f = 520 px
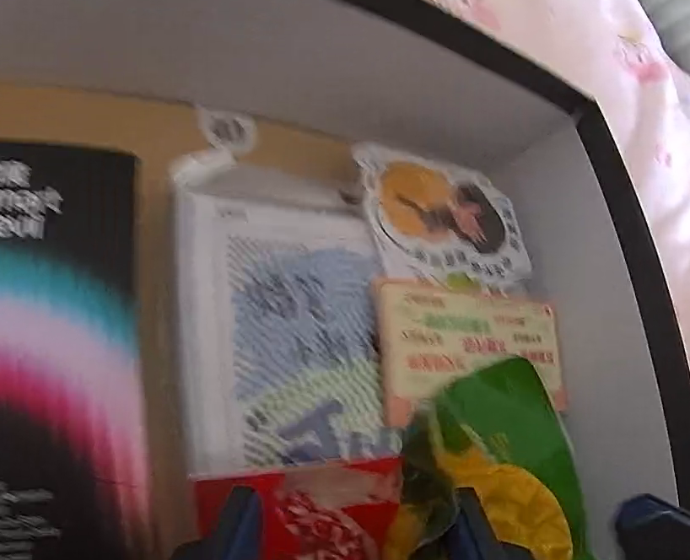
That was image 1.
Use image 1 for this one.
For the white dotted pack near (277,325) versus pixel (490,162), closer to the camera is the white dotted pack near (277,325).
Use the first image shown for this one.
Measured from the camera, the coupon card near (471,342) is 215 mm away.
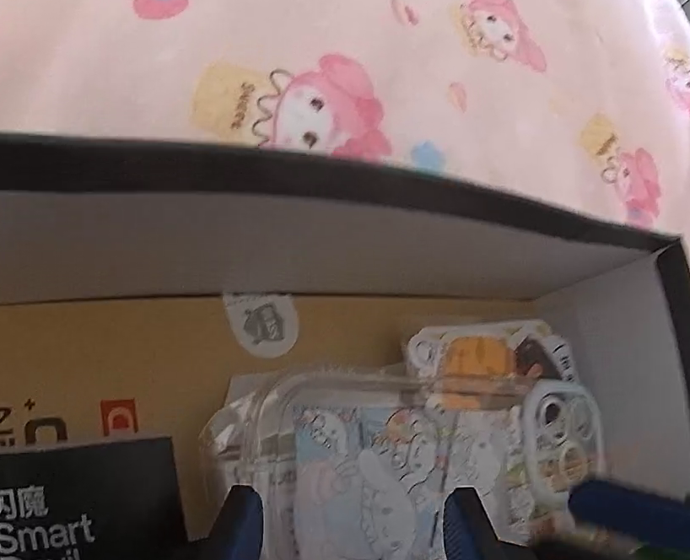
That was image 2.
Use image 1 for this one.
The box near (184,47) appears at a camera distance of 166 mm.
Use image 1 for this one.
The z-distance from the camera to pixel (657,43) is 546 mm.
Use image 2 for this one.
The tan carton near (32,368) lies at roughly 124 mm from the camera.
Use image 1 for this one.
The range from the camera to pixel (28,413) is 114 mm.
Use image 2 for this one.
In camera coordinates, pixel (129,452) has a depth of 112 mm.
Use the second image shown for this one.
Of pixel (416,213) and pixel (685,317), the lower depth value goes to pixel (416,213).
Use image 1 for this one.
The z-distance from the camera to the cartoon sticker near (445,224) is 233 mm.
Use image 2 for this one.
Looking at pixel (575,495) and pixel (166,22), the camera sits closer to pixel (575,495).
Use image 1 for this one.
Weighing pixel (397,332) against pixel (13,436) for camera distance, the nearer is pixel (13,436).
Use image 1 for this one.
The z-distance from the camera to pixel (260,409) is 157 mm.
